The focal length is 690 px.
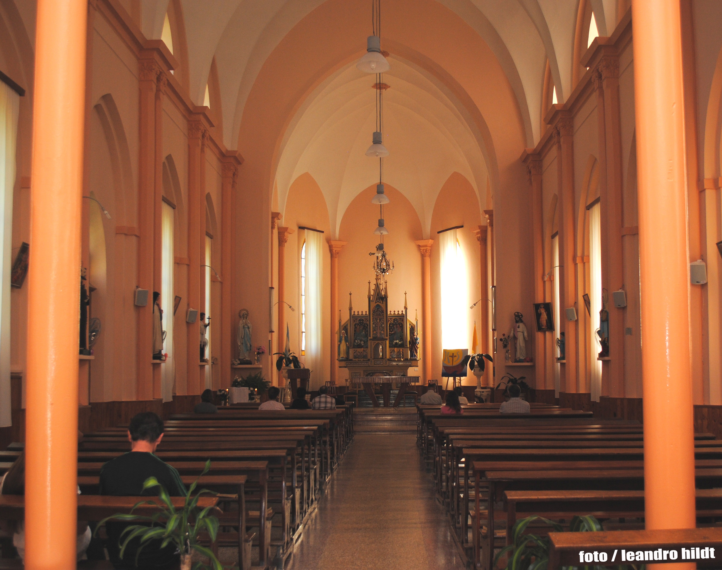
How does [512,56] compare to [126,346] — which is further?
[512,56]

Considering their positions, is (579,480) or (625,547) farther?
(579,480)

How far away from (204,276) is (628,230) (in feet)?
28.4

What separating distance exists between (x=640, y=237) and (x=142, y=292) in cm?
889

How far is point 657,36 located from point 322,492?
643 centimetres

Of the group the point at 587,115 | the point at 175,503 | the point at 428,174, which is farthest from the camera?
the point at 428,174

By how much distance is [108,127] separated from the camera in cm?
1016

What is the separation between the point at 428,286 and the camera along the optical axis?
25.3 metres

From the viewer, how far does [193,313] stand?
45.2 feet

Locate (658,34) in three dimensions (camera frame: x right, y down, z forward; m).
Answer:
(1.23, -1.04, 2.88)

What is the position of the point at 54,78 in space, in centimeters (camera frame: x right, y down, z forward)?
(-125, -85, 284)

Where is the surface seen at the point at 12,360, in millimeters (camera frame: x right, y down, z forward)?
(-3735, 808, 7422)

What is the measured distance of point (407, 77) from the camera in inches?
789

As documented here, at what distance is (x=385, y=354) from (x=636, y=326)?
13.5 m

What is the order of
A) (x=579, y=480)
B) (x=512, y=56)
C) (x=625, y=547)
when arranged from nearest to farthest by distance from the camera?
(x=625, y=547) → (x=579, y=480) → (x=512, y=56)

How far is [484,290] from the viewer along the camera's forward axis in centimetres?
2270

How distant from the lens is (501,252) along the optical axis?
666 inches

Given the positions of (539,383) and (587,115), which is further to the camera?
(539,383)

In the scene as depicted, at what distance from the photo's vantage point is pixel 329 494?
7836mm

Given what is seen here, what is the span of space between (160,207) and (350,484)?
5655 millimetres

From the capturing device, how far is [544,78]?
15.8m

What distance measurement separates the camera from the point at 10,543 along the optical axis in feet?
13.3

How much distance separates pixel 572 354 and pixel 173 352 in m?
7.65
